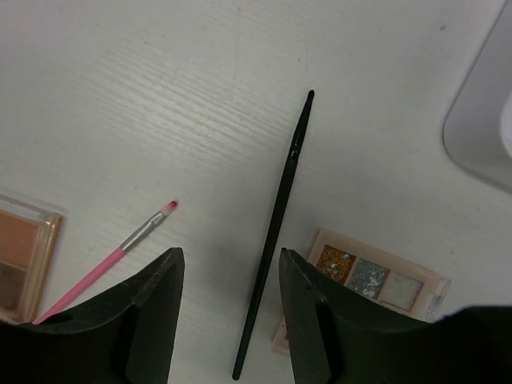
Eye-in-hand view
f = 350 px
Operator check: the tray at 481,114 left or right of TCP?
Going by the photo, right.

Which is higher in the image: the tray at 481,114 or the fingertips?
The tray at 481,114 is higher in the image.

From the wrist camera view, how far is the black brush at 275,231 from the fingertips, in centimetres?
It measures 4.1 centimetres.

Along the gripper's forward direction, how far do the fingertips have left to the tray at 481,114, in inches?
I'd say 1.7 inches.

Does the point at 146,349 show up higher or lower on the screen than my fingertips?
In the image, the point at 146,349 appears lower than the fingertips.

